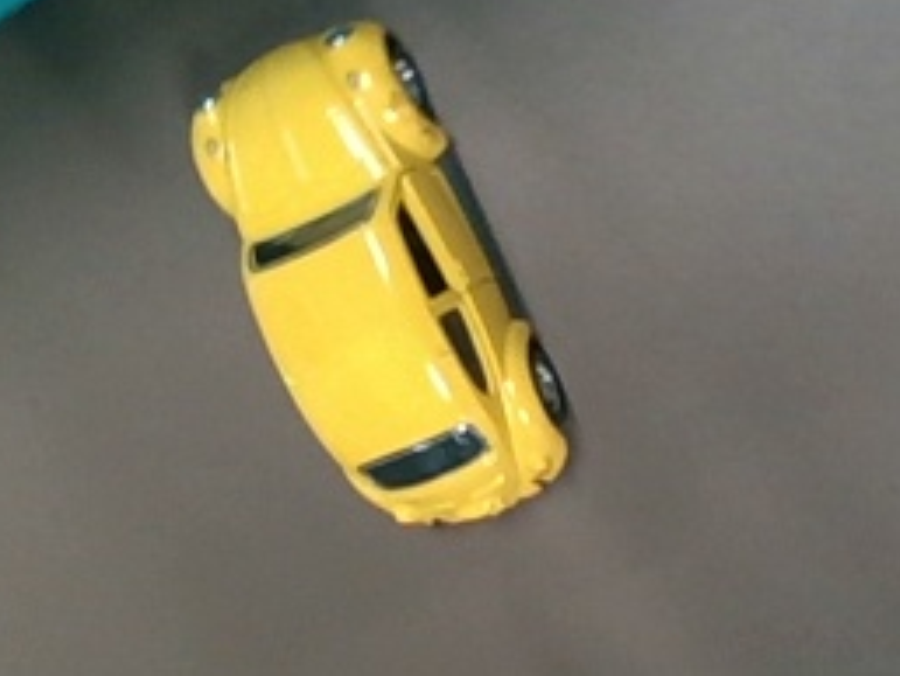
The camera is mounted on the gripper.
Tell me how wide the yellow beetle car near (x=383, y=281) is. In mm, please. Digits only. 51
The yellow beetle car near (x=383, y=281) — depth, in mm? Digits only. 257
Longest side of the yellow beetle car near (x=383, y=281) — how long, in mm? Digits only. 103
